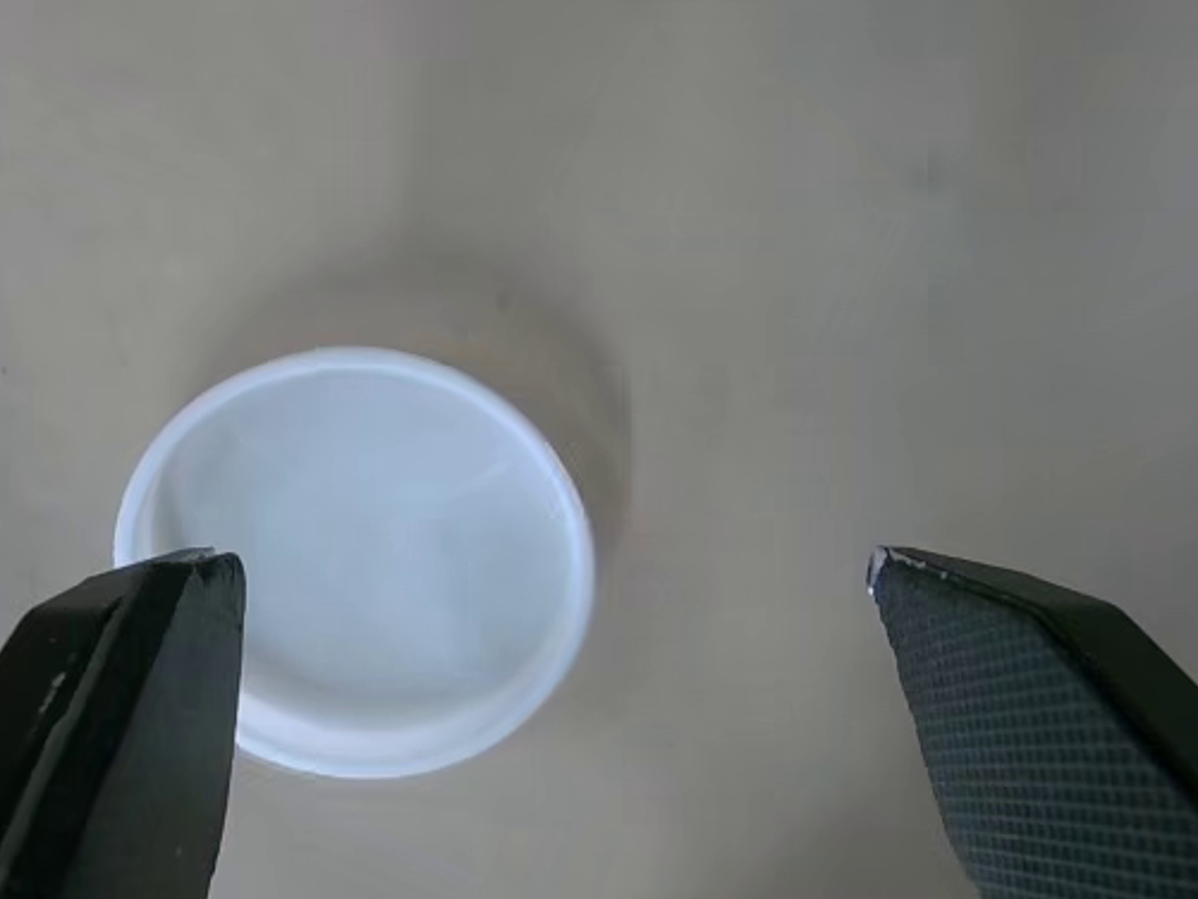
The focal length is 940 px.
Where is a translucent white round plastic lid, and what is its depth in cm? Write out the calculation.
Position in the image: (407, 529)
Edges: (245, 374), (495, 742)
Size in the image = √((495 − 245)² + (742 − 374)²) = 445 px
Real size ≈ 7.1 cm
Distance = focal length × real size / size in the image = 940 × 7.1 / 445 = 15.0 cm
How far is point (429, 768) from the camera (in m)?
0.158
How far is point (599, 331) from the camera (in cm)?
14.2
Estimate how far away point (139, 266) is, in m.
0.137
